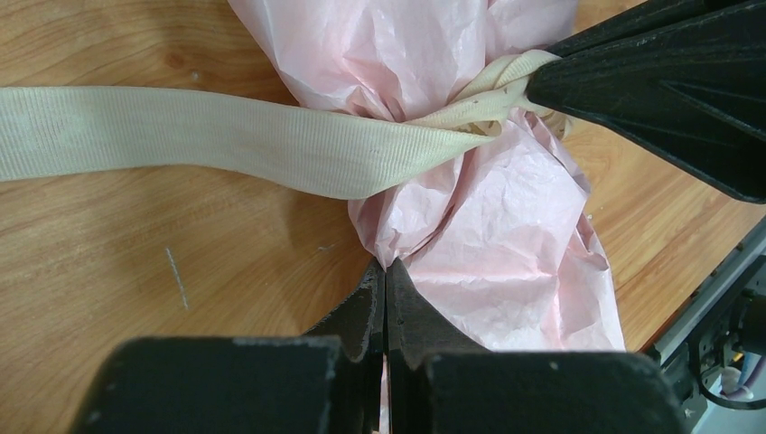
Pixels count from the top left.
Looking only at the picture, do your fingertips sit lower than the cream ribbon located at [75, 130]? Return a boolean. True
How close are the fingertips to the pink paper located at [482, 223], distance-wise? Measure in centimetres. 3.9
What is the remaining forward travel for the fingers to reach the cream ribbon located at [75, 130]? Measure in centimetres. 1.2
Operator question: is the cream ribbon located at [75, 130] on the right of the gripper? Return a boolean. False
